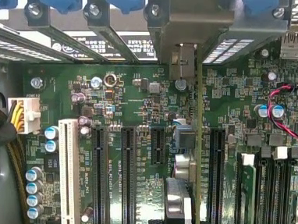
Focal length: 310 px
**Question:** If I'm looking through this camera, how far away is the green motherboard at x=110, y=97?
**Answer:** 0.218 m

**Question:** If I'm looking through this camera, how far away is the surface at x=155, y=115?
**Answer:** 0.216 m

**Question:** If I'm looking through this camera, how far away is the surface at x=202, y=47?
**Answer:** 0.140 m

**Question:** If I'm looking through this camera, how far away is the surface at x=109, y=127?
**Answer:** 0.218 m

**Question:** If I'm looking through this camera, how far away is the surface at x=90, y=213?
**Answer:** 0.219 m

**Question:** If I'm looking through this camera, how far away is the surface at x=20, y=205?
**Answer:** 0.222 m

